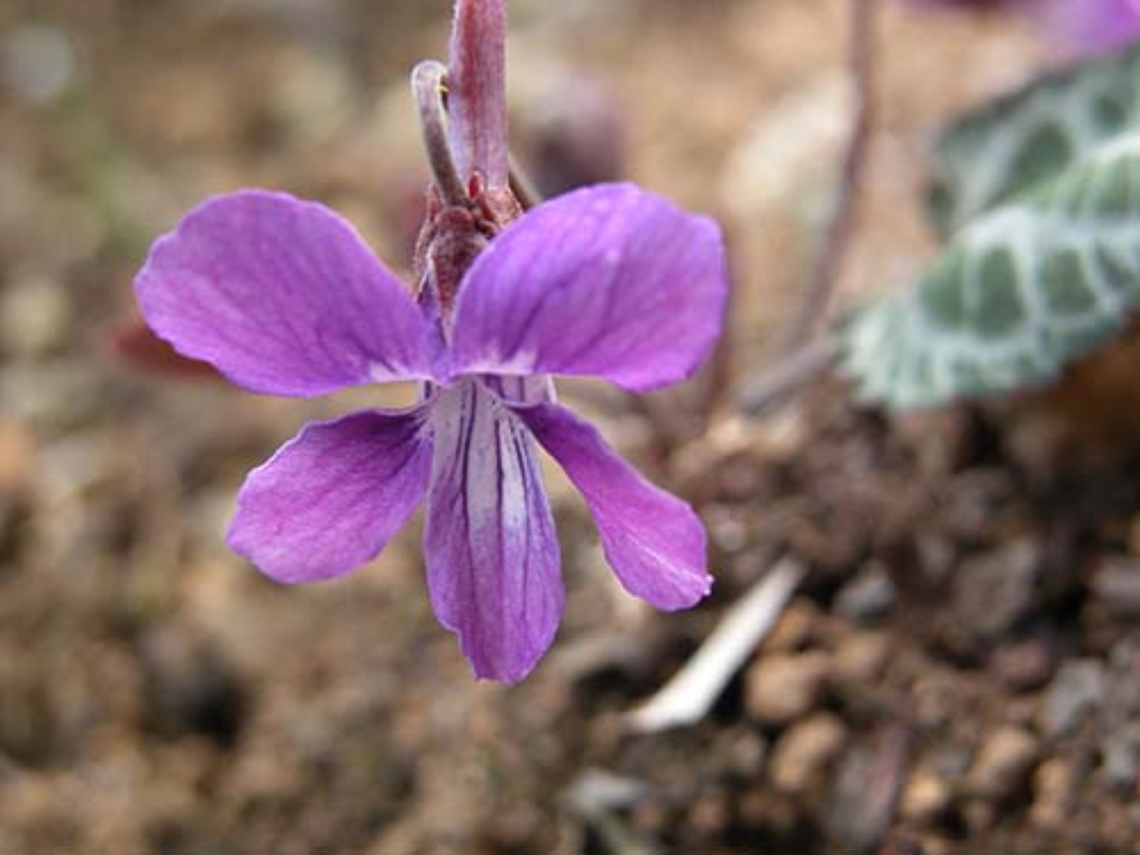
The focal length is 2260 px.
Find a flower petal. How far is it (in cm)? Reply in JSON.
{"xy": [491, 536], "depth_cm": 8.3}
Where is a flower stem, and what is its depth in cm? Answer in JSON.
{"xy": [436, 128], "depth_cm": 8.0}
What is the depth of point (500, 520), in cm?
8.3
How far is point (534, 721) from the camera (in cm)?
10.6
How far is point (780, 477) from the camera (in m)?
0.114
